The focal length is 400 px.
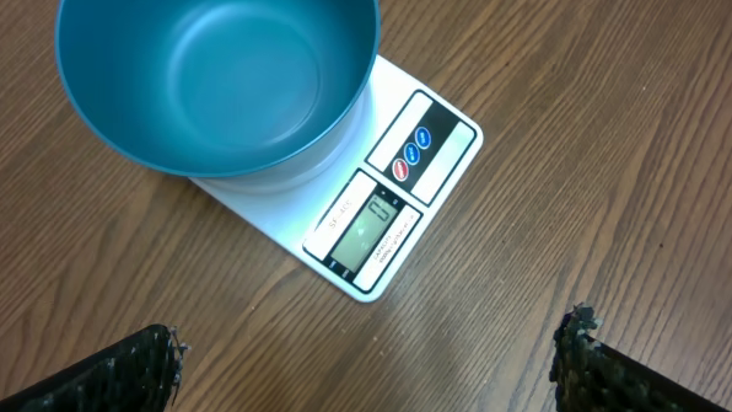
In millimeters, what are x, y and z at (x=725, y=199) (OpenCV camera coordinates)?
(273, -5, 297)

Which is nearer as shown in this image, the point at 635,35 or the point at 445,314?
the point at 445,314

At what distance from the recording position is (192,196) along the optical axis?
29.3 cm

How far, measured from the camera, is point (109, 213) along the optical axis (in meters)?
0.290

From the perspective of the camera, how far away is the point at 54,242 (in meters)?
0.285

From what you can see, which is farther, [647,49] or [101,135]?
[647,49]

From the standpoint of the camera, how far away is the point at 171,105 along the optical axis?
26.0 cm

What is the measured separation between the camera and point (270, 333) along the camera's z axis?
0.275 meters

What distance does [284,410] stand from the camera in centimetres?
26.5

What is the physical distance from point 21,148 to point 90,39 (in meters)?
0.141

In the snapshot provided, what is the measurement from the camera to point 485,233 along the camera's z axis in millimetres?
290

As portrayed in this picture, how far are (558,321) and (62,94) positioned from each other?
408 mm

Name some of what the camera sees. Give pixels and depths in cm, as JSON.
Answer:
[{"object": "white scale", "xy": [432, 135], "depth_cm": 28.4}, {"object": "empty blue bowl", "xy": [216, 70], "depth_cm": 26.9}]

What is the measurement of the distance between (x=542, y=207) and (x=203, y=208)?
249mm

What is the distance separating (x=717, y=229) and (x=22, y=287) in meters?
0.506

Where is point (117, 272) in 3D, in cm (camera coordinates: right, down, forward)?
(-17.6, 4.7, 28.2)

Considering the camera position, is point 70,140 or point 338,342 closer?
point 338,342

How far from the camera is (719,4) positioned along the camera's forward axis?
1.080ft
